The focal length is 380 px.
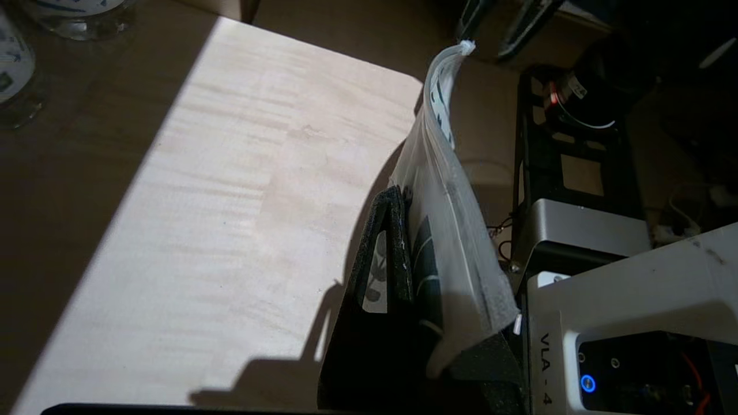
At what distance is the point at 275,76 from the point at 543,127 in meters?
0.350

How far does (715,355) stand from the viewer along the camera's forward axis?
1.141ft

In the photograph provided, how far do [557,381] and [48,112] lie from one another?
42.9cm

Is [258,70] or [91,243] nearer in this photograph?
[91,243]

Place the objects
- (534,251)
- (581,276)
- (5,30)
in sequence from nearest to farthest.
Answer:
1. (5,30)
2. (581,276)
3. (534,251)

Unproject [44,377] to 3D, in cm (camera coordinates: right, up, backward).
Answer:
(-15.7, -7.9, -17.8)

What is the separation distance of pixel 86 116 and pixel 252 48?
0.123m

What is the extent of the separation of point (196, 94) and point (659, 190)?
1.848 meters

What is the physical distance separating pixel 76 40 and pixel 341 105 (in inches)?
7.35

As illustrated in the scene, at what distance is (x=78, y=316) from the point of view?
0.191 m

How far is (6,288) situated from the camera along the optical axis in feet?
0.618

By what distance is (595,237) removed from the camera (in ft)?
1.346

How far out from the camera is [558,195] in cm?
43.2

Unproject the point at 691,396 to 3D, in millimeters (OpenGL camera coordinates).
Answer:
(288, -166, -336)

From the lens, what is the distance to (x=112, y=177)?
0.224 meters

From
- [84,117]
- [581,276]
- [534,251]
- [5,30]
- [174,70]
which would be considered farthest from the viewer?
[534,251]

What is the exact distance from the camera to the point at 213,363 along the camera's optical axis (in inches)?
7.79

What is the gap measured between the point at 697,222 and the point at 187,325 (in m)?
1.954

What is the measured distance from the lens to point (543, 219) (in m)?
0.407

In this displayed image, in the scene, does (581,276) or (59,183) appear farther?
(581,276)

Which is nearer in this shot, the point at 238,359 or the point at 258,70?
the point at 238,359

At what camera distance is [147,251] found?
0.212 meters

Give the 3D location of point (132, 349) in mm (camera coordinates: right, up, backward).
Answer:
(-124, -71, -191)
